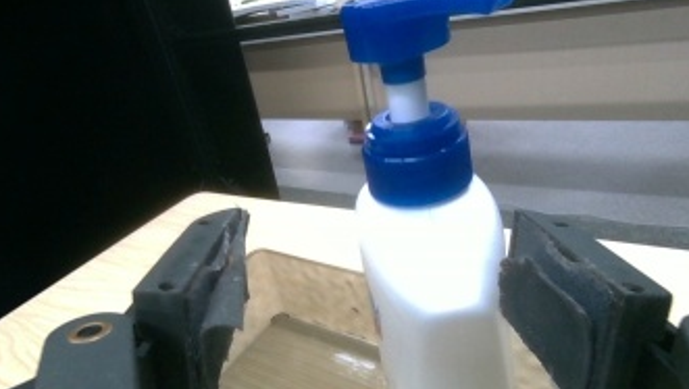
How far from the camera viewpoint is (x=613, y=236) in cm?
134.0

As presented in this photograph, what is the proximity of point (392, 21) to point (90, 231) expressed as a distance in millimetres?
1454

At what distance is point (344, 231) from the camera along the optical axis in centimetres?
53.6

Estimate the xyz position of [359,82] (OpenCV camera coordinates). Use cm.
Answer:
(5.3, -41.4, 168.6)

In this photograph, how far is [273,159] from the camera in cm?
243.3

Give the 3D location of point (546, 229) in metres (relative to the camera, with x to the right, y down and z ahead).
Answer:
(0.040, 0.007, 0.090)

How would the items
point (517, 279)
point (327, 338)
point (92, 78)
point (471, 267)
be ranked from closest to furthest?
point (517, 279)
point (471, 267)
point (327, 338)
point (92, 78)

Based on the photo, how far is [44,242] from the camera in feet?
4.039

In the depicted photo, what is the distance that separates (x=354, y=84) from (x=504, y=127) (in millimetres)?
870

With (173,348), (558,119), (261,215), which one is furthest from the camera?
(558,119)

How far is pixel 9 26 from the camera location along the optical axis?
1117 mm

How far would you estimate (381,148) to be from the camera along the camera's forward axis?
14.4 cm

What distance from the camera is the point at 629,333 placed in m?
0.070

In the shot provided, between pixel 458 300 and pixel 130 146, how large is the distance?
147.6 centimetres

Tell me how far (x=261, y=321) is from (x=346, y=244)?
143 millimetres

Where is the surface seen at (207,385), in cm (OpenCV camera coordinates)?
(-2.3, 3.2, 7.4)

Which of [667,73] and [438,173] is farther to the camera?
[667,73]

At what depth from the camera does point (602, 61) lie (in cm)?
126.1

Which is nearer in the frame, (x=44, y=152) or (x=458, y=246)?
(x=458, y=246)

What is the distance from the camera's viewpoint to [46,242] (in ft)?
4.061

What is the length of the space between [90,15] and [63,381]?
148.9 centimetres

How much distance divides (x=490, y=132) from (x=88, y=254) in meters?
1.744

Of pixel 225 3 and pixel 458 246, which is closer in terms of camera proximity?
pixel 458 246
